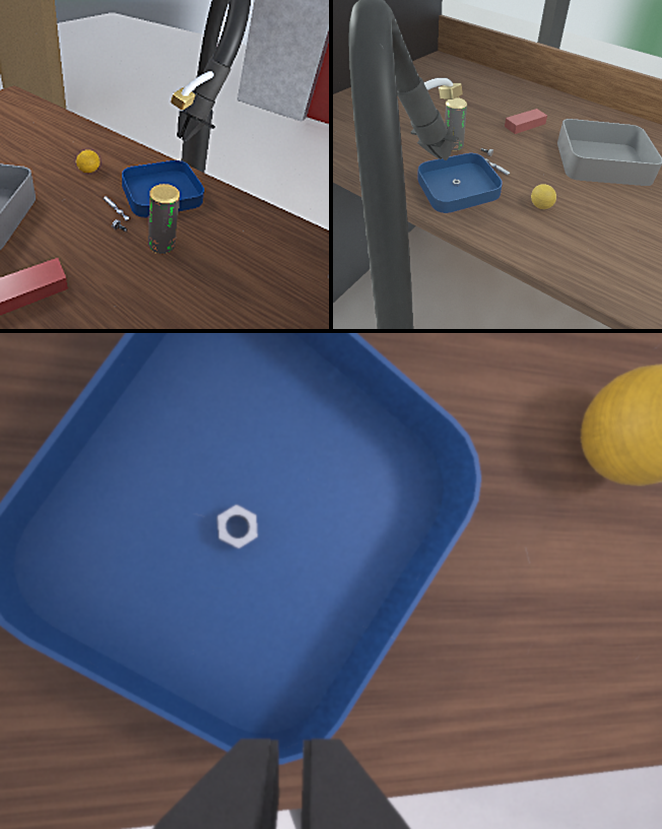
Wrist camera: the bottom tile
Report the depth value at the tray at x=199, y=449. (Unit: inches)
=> 8.5 in or so.
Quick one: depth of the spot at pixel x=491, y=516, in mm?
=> The depth is 257 mm.
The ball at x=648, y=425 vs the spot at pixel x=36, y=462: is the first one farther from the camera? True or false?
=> True
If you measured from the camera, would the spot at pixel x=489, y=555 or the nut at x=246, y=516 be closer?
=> It's the nut at x=246, y=516.
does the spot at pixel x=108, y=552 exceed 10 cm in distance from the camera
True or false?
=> True
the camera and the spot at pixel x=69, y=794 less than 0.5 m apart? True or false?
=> True
